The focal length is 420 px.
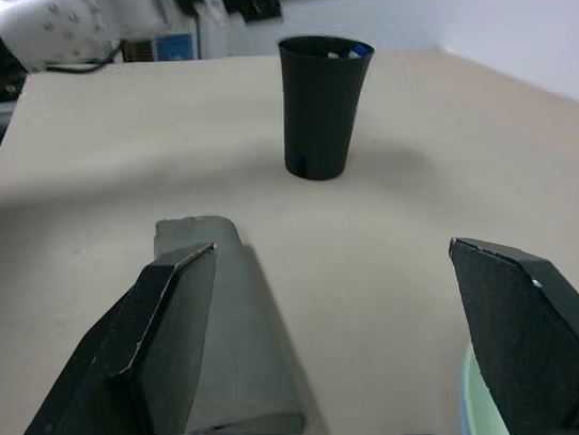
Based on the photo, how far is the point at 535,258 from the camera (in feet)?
0.259

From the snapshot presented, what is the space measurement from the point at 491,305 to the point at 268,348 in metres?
0.144

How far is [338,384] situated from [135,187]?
23.6cm

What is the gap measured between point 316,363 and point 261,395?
0.042 meters

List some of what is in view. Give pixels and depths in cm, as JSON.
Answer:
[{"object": "case", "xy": [233, 320], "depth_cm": 22.5}, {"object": "cup", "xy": [322, 105], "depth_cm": 32.5}]

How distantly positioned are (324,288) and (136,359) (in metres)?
0.214

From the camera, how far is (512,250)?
0.086 m

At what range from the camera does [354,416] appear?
0.199 m

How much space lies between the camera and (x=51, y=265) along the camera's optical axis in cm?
27.0

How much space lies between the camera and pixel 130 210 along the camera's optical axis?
324 mm

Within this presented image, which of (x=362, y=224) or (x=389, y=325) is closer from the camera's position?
(x=389, y=325)

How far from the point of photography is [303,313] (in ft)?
0.817

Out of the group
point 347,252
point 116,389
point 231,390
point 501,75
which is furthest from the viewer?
point 501,75

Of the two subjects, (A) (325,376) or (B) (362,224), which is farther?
(B) (362,224)

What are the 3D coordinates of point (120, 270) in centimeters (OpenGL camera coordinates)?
(-11.1, -3.5, -27.1)

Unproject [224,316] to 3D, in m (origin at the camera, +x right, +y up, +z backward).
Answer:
(-0.035, -0.054, -0.225)

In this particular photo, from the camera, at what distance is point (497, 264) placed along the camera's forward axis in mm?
83

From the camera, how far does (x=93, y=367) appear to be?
0.060 metres
